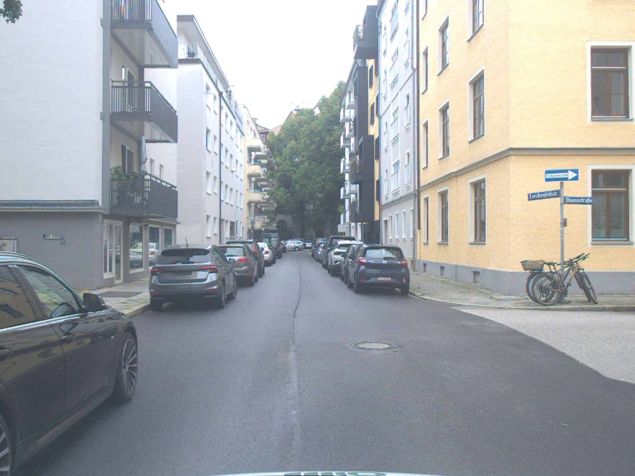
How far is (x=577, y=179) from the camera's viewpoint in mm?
18172

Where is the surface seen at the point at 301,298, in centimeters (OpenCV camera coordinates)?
(-43, 156, 1740)

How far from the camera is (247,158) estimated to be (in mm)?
67410

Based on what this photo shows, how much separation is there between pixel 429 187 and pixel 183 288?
16627 mm

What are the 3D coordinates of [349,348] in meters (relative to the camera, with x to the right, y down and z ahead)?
(0.45, 1.47, 9.01)

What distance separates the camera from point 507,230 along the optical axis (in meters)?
18.5

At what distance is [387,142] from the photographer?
40.9 meters

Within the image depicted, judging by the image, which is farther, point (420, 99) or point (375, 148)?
point (375, 148)

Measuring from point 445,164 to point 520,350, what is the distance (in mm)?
17778

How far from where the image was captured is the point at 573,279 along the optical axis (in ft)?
51.7

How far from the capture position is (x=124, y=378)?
576 centimetres

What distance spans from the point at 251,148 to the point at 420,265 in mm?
42646

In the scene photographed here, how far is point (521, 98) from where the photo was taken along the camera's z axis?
1811 cm

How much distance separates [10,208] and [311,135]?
60.5 meters

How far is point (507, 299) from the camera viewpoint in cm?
1699

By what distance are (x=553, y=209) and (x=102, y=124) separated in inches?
532

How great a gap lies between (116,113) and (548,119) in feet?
44.4

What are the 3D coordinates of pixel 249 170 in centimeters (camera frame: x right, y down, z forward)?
(-743, -697, 6948)

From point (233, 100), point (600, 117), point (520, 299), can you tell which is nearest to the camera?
point (520, 299)

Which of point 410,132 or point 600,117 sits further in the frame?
point 410,132

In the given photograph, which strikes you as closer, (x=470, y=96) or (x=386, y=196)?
(x=470, y=96)

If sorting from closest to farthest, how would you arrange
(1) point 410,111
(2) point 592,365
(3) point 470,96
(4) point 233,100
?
1. (2) point 592,365
2. (3) point 470,96
3. (1) point 410,111
4. (4) point 233,100

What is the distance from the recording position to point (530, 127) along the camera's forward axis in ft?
59.4
